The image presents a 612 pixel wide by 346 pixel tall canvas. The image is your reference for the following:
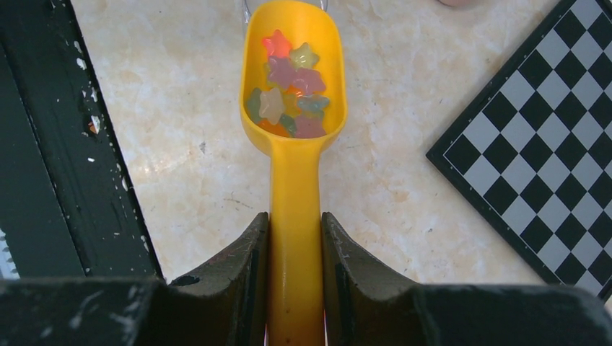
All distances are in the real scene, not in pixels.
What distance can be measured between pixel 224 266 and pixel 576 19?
0.516 meters

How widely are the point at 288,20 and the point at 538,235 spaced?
0.388 m

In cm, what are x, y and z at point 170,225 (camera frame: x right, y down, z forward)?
(-14.2, 5.2, 32.5)

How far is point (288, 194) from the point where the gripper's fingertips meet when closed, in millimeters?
19

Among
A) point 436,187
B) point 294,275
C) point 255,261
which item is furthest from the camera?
point 436,187

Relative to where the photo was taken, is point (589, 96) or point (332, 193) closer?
point (332, 193)

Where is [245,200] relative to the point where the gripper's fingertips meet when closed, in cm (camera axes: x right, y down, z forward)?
(-6.2, 0.6, 18.9)

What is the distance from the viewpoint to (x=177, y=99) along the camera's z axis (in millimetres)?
324

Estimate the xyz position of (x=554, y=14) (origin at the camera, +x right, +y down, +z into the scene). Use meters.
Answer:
(0.305, -0.197, 0.379)

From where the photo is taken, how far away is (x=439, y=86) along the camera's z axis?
376mm

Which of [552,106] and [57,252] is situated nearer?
[57,252]

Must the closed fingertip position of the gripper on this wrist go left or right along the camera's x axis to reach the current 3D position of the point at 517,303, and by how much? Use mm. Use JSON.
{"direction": "right", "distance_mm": 27}

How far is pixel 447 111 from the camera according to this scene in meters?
0.378

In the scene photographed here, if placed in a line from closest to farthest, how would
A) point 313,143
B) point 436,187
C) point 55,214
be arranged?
point 313,143 → point 55,214 → point 436,187

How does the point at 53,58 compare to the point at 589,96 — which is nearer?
the point at 53,58

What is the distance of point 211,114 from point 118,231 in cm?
15.2

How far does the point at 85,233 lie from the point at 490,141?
452mm

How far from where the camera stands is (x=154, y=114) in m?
0.320

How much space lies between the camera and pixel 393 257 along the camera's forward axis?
371 millimetres

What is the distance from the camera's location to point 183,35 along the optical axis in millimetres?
323

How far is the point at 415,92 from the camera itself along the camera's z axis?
370 mm

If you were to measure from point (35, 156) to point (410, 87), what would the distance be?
0.399 metres

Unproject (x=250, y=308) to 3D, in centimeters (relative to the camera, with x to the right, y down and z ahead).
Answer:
(-1.4, 3.3, 7.7)

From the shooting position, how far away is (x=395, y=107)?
36.6 centimetres

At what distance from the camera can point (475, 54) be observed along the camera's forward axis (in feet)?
1.258

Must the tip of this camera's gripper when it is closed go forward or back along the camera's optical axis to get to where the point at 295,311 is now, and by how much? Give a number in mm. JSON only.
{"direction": "back", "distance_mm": 33}

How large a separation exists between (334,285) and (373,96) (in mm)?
307
